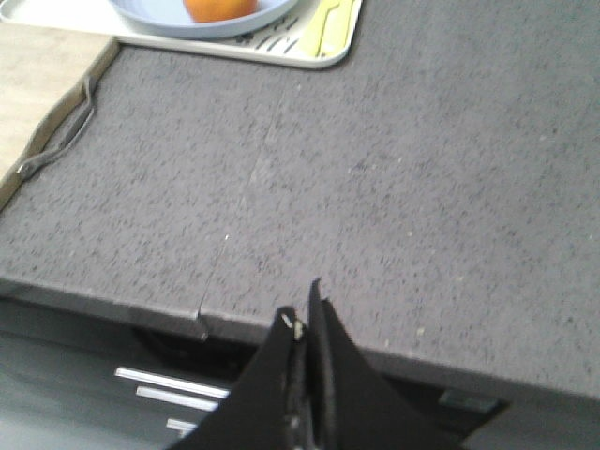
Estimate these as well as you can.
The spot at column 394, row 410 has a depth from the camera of 7 cm.
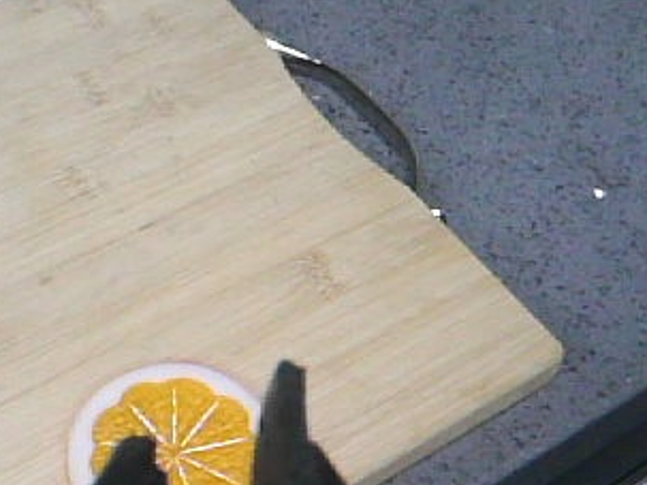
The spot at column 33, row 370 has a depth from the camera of 30 cm.
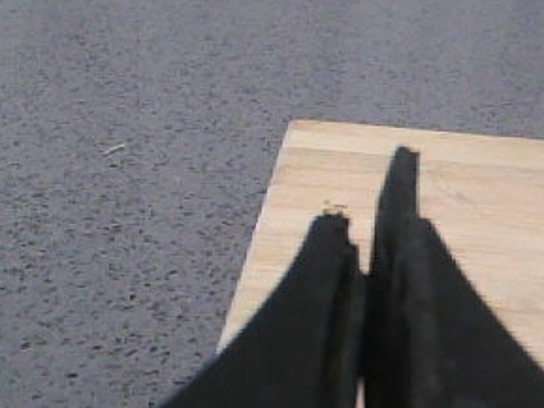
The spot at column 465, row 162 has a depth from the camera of 38 cm.
